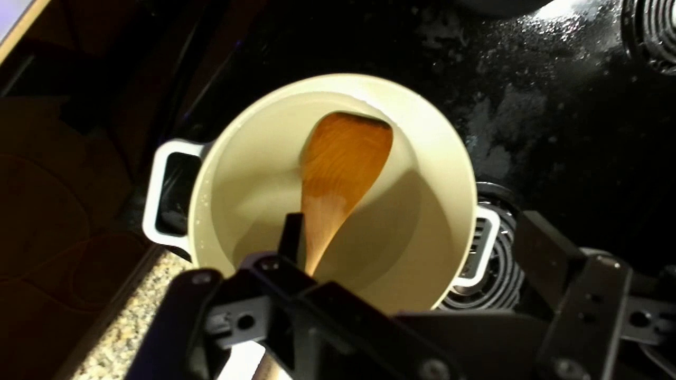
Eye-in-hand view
Q1. distance camera the surface at column 216, row 58
Give it in centimetres.
A1. around 40.4 cm

Q2. Could you figure out which of the surface at column 237, row 242 and the surface at column 93, row 146 is farther away?
A2. the surface at column 93, row 146

Q3. Which is nearer to the camera, would you say: the surface at column 478, row 276 or the surface at column 80, row 230?
A3. the surface at column 478, row 276

Q4. Calculate the distance from the surface at column 478, row 276 to the surface at column 260, row 228. Give it in centimetres.
A4. around 22.2 cm

Q5. camera to the surface at column 260, row 228 distance pls
Give it in centimetres.
A5. around 39.9 cm

Q6. Give the depth of the surface at column 377, row 165 relative to the camera. Give it in centimetres.
A6. around 37.5 cm

